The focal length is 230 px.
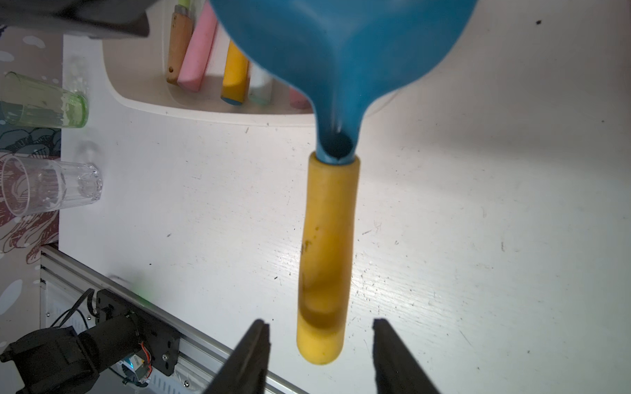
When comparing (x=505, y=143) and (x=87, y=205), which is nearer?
(x=505, y=143)

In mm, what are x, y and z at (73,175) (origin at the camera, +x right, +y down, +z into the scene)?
(-391, -33, 382)

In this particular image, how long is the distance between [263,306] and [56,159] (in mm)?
542

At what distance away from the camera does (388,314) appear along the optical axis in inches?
9.81

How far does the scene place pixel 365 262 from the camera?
0.25m

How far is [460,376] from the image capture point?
0.23 m

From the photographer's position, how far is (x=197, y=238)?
34.1 cm

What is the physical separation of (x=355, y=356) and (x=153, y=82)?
40.2 cm

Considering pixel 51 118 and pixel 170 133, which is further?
pixel 51 118

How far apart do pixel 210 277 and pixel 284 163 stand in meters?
0.19

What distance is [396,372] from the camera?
0.07 meters

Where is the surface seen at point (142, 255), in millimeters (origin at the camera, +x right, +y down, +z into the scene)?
(-284, 90, 388)

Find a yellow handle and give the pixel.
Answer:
(326, 257)

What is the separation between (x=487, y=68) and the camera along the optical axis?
204 millimetres

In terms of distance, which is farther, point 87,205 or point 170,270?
point 87,205

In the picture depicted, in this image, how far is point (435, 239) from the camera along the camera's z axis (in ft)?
0.75

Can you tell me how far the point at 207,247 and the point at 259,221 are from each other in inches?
3.76

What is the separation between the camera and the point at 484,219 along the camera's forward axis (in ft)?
0.70
